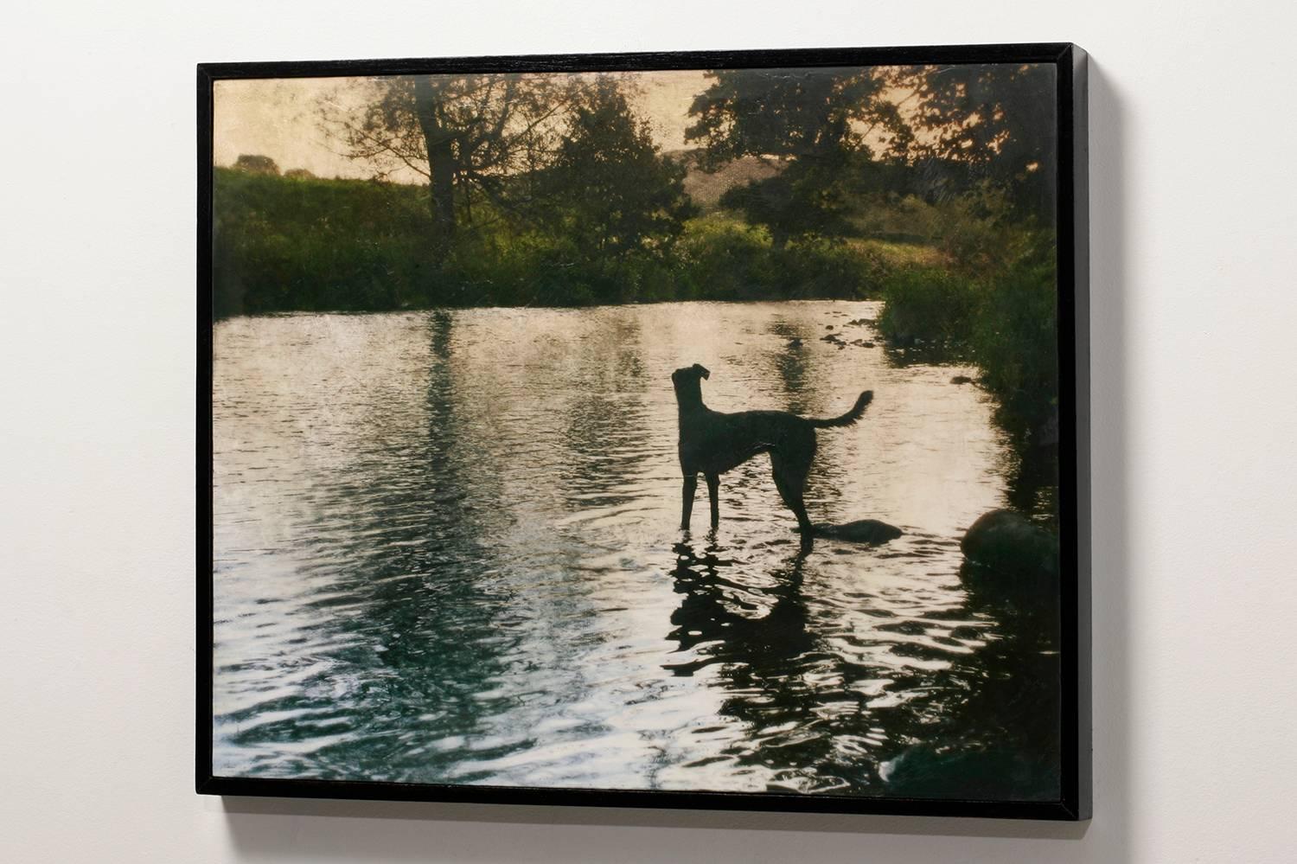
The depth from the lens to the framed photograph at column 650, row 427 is 0.899 m.
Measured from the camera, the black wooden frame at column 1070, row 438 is 0.876 m away.
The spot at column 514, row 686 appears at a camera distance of 0.901 m.
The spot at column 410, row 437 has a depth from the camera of 0.911 m.
